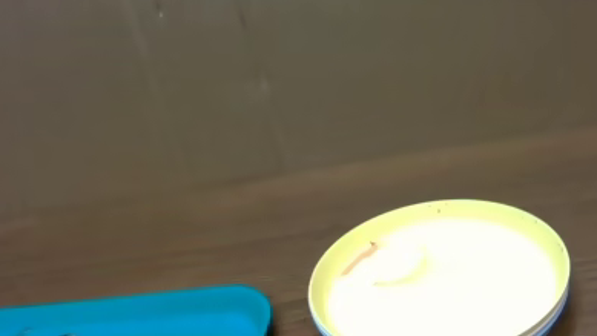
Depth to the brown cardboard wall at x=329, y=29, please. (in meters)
0.573 meters or so.
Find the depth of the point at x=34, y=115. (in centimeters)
Looks like 69.8 centimeters.
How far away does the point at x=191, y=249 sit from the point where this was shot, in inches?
20.9 inches, roughly.
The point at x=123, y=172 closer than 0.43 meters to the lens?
no
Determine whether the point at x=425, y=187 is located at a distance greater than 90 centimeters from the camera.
no
